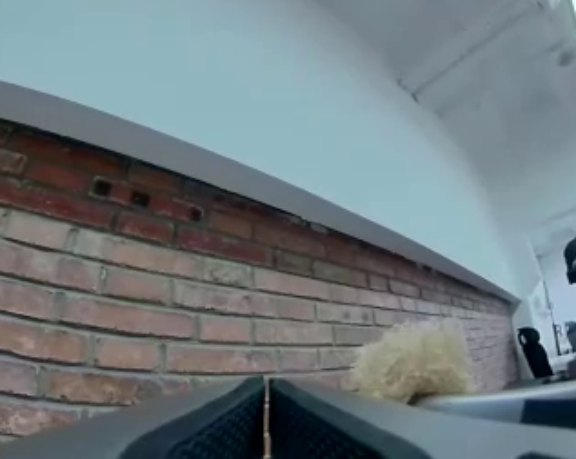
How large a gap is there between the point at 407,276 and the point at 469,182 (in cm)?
165.0

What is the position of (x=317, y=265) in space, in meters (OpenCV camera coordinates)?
(0.081, 0.100, 0.750)

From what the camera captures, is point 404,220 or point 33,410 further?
point 404,220

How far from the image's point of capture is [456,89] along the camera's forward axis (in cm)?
220.2

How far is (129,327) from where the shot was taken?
400mm

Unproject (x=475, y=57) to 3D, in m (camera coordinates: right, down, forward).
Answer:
(1.527, -1.401, 1.826)

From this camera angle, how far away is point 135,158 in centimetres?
52.6

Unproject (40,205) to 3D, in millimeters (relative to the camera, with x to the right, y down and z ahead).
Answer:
(-430, -48, 373)

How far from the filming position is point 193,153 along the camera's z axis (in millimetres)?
483

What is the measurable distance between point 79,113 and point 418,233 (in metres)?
1.01

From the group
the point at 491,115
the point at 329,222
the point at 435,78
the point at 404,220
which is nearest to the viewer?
the point at 329,222

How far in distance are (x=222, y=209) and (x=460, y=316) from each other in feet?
4.55

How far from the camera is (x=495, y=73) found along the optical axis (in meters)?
2.05

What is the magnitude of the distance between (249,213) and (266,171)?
0.15 meters

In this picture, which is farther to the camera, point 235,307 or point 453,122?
point 453,122

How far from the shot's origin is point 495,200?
2758 mm

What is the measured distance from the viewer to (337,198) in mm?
676

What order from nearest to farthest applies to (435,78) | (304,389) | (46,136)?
(304,389) → (46,136) → (435,78)

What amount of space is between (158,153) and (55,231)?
0.769 ft

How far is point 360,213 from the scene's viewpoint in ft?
2.37

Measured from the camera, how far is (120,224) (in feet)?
1.51

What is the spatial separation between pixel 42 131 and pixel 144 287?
383 millimetres

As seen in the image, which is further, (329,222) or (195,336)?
(329,222)
